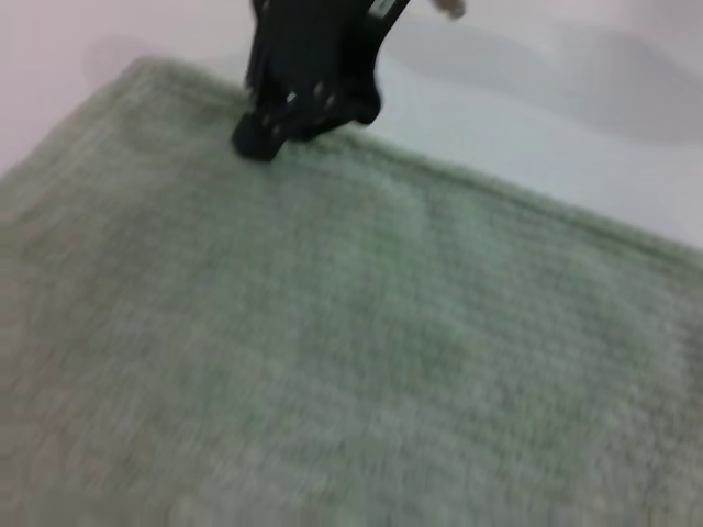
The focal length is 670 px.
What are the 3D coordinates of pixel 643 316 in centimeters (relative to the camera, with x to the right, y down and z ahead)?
(13.7, 2.3, 30.9)

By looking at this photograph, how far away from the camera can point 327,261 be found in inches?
11.83

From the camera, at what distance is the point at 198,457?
0.781ft

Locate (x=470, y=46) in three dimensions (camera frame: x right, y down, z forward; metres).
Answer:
(0.084, -0.146, 0.448)

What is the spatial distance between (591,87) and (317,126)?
212 mm

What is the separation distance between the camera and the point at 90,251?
0.929ft

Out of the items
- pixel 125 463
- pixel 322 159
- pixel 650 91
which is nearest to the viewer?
pixel 125 463

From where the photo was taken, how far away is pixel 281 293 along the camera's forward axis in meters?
0.286

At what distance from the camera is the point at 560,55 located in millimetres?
459

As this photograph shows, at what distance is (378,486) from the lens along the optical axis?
0.798 feet

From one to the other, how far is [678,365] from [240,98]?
246mm

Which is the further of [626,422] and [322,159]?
[322,159]

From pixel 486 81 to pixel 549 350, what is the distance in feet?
0.672

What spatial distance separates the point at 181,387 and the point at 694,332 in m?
0.229

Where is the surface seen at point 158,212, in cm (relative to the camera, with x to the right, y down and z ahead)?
(-8.3, -2.4, 30.2)

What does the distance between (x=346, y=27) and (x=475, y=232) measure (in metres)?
0.115

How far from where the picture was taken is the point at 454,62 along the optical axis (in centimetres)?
43.4

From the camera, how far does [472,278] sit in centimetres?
30.8

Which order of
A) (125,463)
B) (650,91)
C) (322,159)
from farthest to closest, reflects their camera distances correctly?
1. (650,91)
2. (322,159)
3. (125,463)

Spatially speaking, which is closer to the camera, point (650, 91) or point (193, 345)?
point (193, 345)

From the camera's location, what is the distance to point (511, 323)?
0.296 m

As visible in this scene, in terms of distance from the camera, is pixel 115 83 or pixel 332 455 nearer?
pixel 332 455

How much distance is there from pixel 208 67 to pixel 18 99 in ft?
0.335
